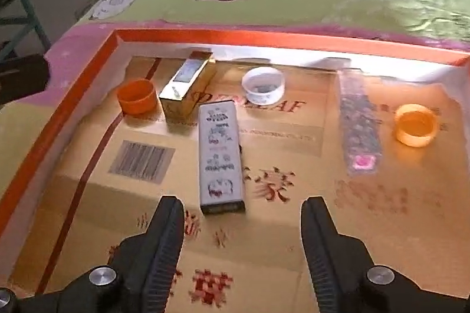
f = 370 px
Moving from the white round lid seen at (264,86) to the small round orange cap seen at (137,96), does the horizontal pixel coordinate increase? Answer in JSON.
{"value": "no"}

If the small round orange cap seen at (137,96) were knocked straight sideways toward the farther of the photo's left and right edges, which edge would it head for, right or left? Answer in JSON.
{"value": "right"}

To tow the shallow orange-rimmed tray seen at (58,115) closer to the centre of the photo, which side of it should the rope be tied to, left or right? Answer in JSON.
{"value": "right"}

